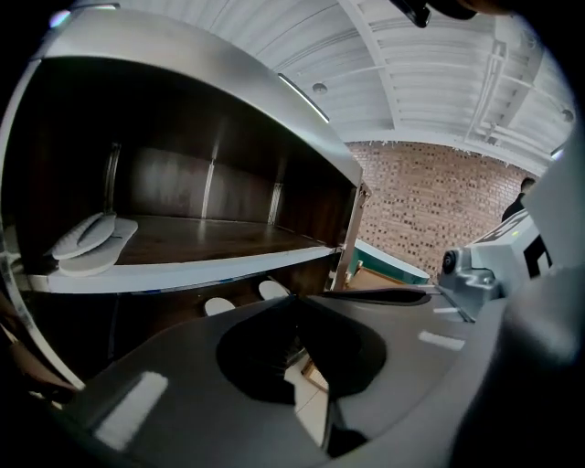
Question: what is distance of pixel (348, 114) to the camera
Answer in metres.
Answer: 2.052 m

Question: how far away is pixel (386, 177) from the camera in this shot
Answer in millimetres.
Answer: 1915 mm

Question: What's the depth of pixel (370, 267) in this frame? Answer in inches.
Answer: 57.9 in

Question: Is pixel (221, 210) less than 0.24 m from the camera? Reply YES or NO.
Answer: NO

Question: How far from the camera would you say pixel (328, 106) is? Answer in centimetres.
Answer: 196.9 cm

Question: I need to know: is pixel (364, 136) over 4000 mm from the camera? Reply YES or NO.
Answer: NO

